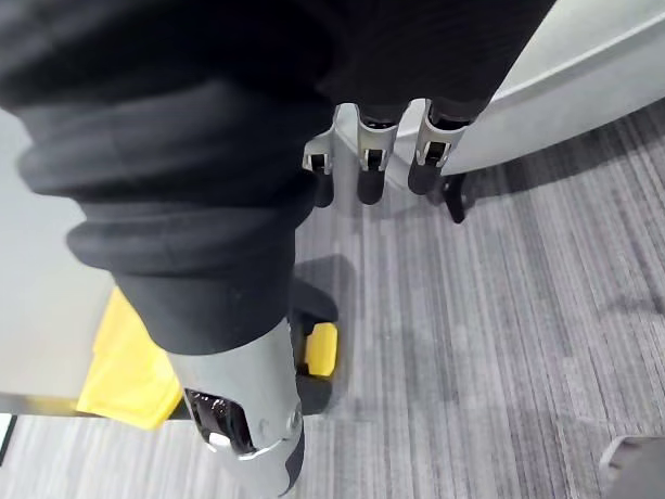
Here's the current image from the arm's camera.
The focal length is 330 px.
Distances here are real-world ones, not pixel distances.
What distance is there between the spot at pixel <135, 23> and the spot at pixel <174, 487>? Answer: about 127.9 cm
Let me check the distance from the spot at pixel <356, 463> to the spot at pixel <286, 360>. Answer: about 72.2 cm
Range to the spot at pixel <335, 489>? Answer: about 66.6 cm
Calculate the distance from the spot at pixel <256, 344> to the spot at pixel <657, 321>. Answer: about 65.1 cm
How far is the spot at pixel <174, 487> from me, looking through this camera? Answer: about 95.5 cm
